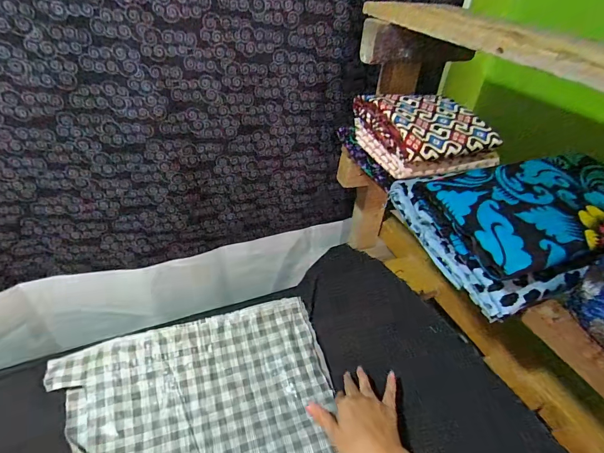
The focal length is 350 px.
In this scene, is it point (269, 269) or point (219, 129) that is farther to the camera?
point (269, 269)

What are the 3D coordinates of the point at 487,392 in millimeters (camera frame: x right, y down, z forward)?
(265, 236, 499)

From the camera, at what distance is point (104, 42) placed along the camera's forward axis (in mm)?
457

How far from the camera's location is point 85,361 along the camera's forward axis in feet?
1.58

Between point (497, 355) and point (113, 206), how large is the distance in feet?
2.25

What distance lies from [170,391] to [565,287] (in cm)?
49.7

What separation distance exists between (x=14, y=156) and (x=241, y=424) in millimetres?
496

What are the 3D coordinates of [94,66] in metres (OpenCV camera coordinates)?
(-0.280, -0.215, 0.470)

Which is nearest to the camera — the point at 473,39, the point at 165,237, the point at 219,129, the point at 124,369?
the point at 473,39

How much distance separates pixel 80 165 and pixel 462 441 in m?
0.70

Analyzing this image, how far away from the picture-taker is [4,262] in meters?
0.60

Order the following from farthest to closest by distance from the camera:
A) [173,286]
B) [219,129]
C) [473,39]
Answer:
[173,286], [219,129], [473,39]

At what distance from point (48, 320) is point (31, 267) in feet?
0.59

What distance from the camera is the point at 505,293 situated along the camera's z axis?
353 millimetres

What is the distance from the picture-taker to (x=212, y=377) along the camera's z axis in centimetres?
49.8

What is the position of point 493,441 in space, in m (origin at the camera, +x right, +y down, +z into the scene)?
(0.258, 0.290, 0.471)

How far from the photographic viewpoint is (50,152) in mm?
516

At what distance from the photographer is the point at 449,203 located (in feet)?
1.24

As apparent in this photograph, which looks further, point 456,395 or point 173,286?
point 173,286

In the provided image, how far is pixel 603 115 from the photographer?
0.54m

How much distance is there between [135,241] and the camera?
0.65m

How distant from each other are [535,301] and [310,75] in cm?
47.3

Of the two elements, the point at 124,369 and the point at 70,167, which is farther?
the point at 70,167
